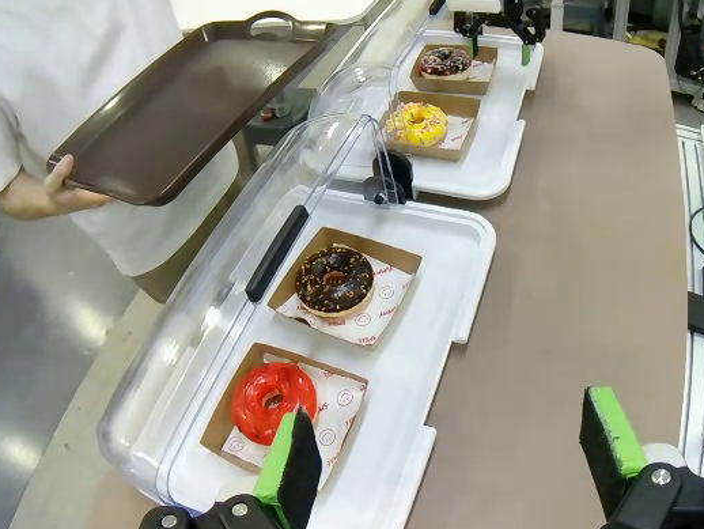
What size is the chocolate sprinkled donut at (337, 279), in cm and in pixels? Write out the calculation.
Real span ≈ 9.2 cm
Edge pixels: (301, 303), (366, 260)
Apparent span = √((366 − 301)² + (303 − 260)²) = 78 px
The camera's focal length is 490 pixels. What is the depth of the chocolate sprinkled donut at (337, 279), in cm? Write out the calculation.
Depth = focal length × real span / apparent span = 490 × 9.2 / 78 = 57.8 cm
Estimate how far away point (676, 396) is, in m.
0.467
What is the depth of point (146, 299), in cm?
171.9
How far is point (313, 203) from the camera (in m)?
0.427
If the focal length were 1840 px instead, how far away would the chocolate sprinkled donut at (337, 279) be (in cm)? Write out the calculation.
Depth = focal length × real span / apparent span = 1840 × 9.2 / 78 = 217.0 cm
